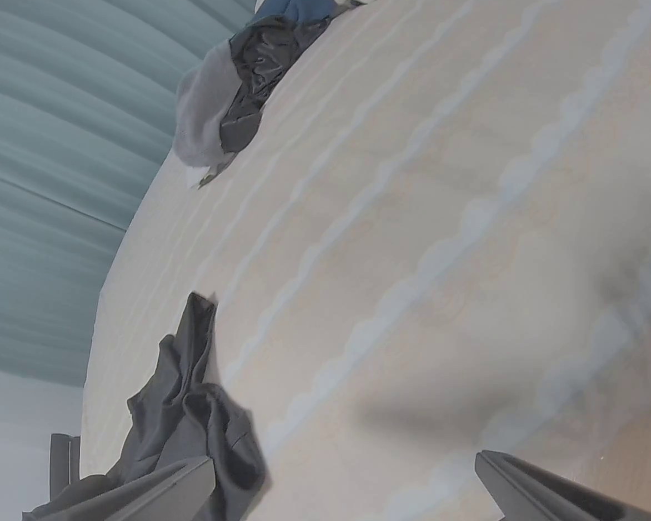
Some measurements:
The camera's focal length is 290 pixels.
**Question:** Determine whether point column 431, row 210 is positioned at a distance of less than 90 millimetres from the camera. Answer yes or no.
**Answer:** No.

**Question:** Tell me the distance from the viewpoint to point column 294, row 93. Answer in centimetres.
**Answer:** 36.6 centimetres.

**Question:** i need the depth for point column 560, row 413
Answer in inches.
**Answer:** 3.0 inches.

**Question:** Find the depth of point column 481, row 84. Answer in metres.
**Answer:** 0.161 metres.

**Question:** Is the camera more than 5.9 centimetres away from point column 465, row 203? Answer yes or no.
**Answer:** Yes.

